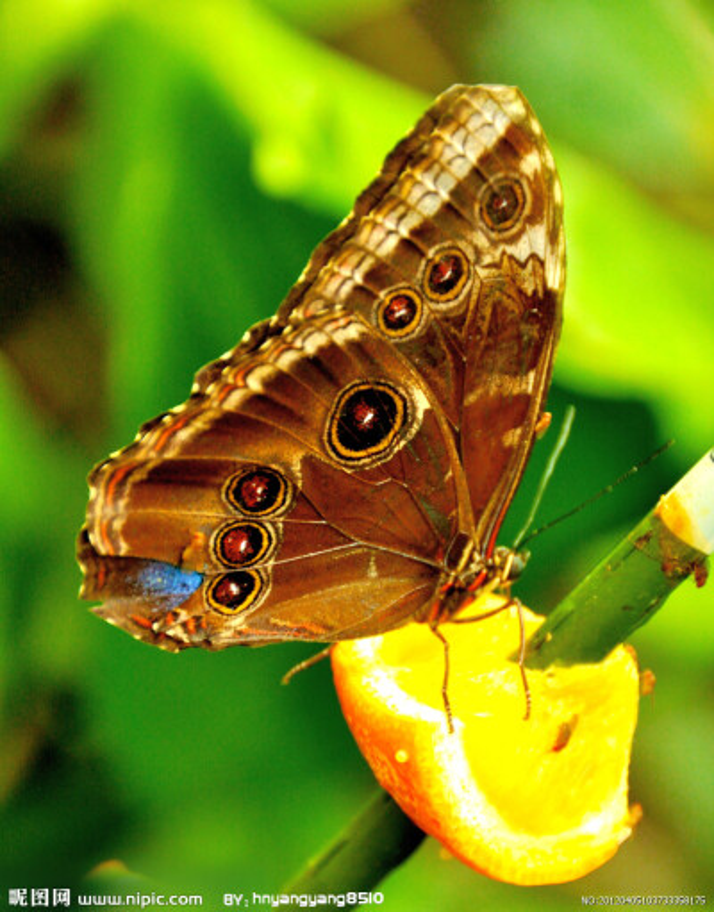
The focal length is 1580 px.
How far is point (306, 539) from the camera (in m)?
0.252
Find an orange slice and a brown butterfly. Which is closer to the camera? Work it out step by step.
Orange slice: at (493, 746), depth: about 22.1 cm
Brown butterfly: at (357, 413), depth: about 24.9 cm
Comparison: 22.1 < 24.9
Closer: orange slice
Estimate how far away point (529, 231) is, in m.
0.241
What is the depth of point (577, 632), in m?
0.207
